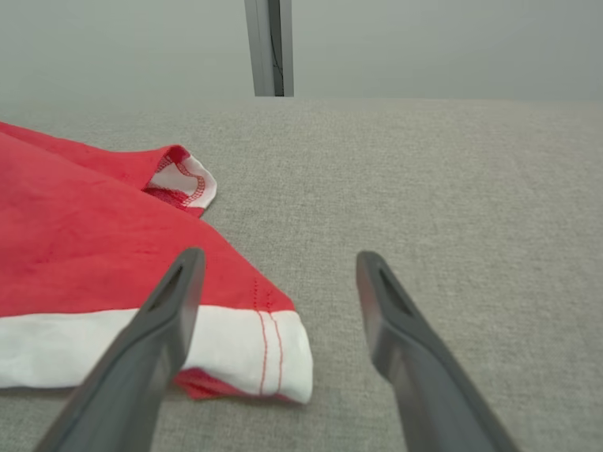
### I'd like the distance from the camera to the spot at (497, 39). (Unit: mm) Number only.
594

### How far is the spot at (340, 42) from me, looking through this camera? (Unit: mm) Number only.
626

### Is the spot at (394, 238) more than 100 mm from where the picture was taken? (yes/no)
yes

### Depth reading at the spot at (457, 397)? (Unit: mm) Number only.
68

